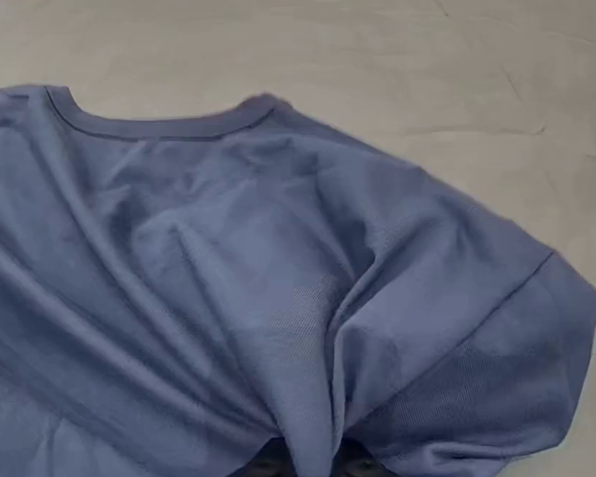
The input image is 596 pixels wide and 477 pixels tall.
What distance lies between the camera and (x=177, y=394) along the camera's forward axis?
14.3cm

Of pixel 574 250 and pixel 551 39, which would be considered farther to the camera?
pixel 551 39

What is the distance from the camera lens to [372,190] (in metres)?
0.177

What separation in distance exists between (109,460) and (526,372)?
0.169m

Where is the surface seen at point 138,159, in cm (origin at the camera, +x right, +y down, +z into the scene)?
(-8.7, -4.4, 21.2)

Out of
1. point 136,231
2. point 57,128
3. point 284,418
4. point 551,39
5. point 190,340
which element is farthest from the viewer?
point 551,39

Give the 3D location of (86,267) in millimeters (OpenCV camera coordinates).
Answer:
(-97, 12, 171)

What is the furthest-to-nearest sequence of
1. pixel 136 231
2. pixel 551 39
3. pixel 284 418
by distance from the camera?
pixel 551 39 > pixel 136 231 > pixel 284 418

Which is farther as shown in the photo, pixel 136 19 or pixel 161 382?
pixel 136 19

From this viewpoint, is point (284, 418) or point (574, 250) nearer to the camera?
point (284, 418)

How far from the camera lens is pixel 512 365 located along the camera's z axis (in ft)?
0.444

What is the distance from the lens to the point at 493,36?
1.007 ft

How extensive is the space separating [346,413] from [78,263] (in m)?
0.135

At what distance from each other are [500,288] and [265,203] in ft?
0.345

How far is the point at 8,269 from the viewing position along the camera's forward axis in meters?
0.167

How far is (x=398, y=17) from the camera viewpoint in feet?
1.074

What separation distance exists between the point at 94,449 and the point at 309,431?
0.306 feet

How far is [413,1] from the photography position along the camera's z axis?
1.186 feet

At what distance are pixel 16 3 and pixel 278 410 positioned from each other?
2.835 ft

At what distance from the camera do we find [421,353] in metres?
0.134

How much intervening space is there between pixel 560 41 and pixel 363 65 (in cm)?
22.4

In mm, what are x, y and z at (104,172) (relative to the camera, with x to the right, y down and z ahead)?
(-107, -37, 210)

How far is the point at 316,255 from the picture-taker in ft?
0.534
